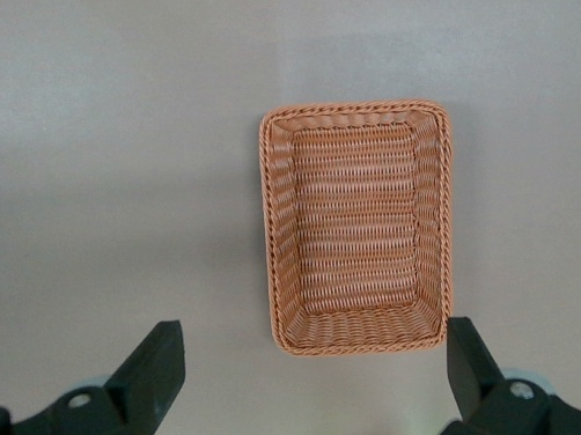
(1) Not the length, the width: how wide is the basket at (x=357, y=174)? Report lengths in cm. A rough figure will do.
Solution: 24 cm.
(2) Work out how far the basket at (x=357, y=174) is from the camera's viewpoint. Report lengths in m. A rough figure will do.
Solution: 0.64 m.
